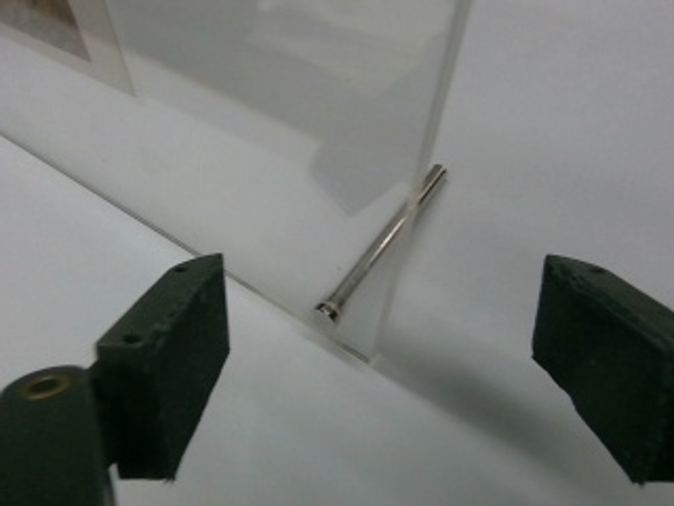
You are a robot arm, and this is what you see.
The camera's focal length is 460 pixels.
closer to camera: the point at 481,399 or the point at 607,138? the point at 481,399
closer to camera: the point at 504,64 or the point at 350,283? the point at 350,283
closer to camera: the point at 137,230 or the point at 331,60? the point at 137,230
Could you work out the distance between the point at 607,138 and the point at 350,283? 10.5cm
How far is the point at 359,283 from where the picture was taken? 13.7cm
